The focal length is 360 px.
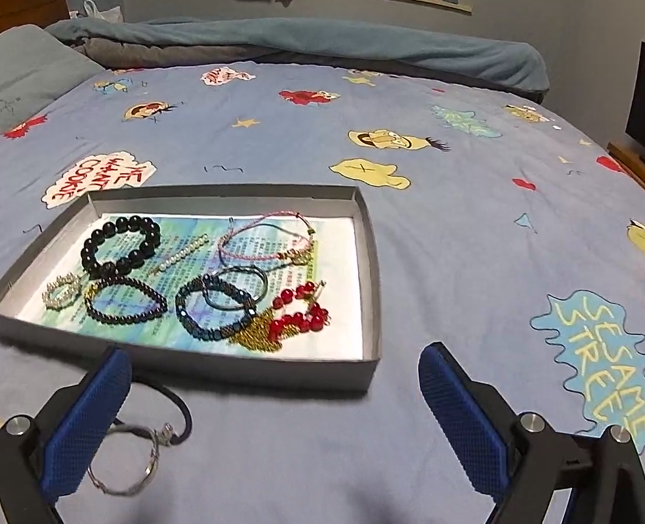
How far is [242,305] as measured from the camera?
251 millimetres

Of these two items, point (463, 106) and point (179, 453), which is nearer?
point (179, 453)

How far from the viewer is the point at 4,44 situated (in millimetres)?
636

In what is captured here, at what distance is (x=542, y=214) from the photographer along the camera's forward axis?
385 mm

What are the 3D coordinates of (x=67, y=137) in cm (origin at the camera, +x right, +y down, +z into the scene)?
(-46.9, -23.4, 51.7)

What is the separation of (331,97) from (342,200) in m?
0.483

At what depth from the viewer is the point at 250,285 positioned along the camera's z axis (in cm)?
27.2

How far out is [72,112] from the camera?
2.031 ft

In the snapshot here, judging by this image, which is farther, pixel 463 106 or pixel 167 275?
pixel 463 106

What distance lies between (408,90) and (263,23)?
55.2 cm

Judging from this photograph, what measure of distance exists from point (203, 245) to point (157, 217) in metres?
0.077

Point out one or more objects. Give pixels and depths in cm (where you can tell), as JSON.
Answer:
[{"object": "bed sheet", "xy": [305, 452], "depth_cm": 17.2}, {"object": "black cord", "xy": [177, 408]}, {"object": "silver ring", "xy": [127, 464]}]

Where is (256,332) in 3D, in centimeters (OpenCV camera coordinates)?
(-4.3, 4.7, 23.4)

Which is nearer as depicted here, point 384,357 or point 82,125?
point 384,357

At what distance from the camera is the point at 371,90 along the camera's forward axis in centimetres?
78.9

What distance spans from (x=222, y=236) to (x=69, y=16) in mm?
1851

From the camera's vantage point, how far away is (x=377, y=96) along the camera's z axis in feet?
2.466

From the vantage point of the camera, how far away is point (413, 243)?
321 mm
